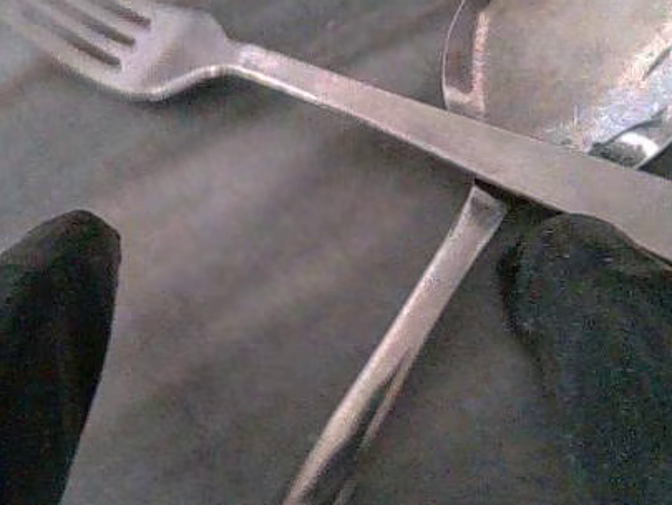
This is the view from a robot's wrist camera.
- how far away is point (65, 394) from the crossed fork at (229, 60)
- 2.8 inches
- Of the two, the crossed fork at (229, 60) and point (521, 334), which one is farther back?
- the crossed fork at (229, 60)
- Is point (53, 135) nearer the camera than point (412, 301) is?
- no
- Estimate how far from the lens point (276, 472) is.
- 3.8 inches
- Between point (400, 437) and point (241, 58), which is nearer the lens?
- point (400, 437)
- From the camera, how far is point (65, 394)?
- 3.1 inches
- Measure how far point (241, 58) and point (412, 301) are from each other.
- 2.2 inches
